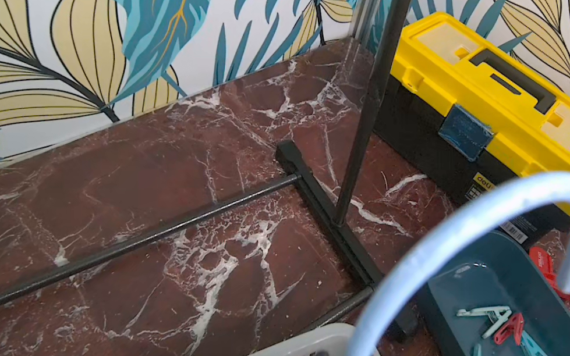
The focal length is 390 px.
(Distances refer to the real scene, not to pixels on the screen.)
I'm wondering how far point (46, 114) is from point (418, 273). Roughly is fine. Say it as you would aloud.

twenty-four inches

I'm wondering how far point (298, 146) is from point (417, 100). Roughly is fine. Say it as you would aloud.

eight inches

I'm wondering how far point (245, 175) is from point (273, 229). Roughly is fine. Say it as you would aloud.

four inches

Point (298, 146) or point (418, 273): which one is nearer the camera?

point (418, 273)

